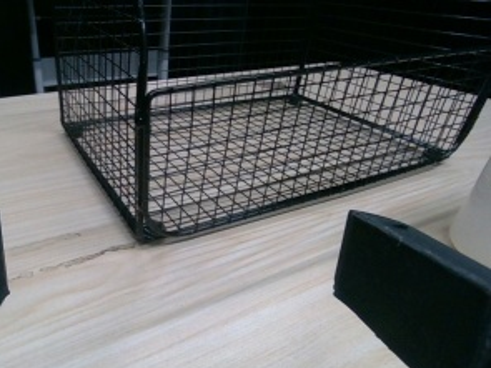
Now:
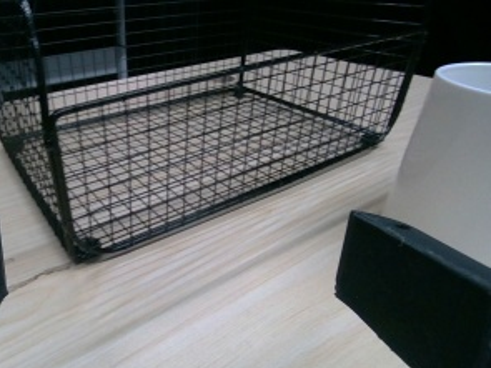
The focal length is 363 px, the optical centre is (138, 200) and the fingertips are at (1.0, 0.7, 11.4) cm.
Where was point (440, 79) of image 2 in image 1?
out of view
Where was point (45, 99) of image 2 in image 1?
[139, 80]
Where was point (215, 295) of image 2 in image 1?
[279, 287]
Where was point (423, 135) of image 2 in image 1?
out of view
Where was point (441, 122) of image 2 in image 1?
out of view
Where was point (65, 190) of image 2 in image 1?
[147, 168]
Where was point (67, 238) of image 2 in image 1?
[137, 218]
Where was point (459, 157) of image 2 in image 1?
out of view
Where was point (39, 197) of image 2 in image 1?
[103, 179]
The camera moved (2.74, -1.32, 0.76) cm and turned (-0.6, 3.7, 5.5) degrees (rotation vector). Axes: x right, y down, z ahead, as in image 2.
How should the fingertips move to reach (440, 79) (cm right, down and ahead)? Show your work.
Match in image 1: out of view, so can't triangulate
Depth: about 18.4 cm
Right of the camera: about 15.5 cm
Down from the camera: about -6.2 cm
Offset = (right, down, depth) - fingertips = (15.5, -6.2, 18.4) - (1.0, 0.7, 11.4) = (14.5, -6.9, 7.0) cm
Is that point where the fingertips would close? no
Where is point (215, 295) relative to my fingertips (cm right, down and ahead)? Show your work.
Match in image 1: (279, 287)
Lens distortion: small
With the camera's turn undone = (279, 287) rotated by (0.6, -3.7, -5.5) degrees = (260, 269)
Disparity in x = 260 - 215 = 45 px
Pixels from centre = 260 - 138 = 122 px
Depth = (focal length * move right - pixels from centre * move ahead) / disparity = (363 * 2.74 - 122 * 0.76) / 45 = (994.62 - 92.72) / 45 = 901.9 / 45 = 20.0 cm
Right of the camera = (x - centre x) * depth / focal length = (215 - 138) * 20.0 / 363 = 4.2 cm
Down from the camera = (y - centre y) * depth / focal length = (295 - 200) * 20.0 / 363 = 5.2 cm
Offset = (right, down, depth) - fingertips = (4.2, 5.2, 20.0) - (1.0, 0.7, 11.4) = (3.2, 4.5, 8.6) cm
Is that point where the fingertips would close? no
